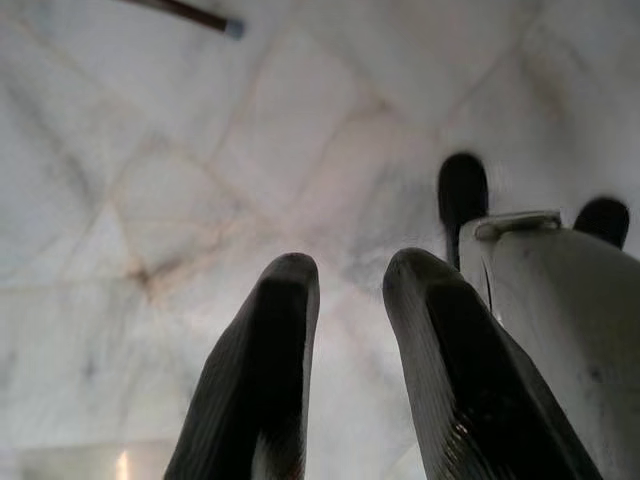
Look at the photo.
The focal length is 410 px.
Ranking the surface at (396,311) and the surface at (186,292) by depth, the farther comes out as the surface at (186,292).
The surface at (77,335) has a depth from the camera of 757 millimeters.
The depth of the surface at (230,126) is 647 millimeters.
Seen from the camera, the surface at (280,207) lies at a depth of 659 millimeters.
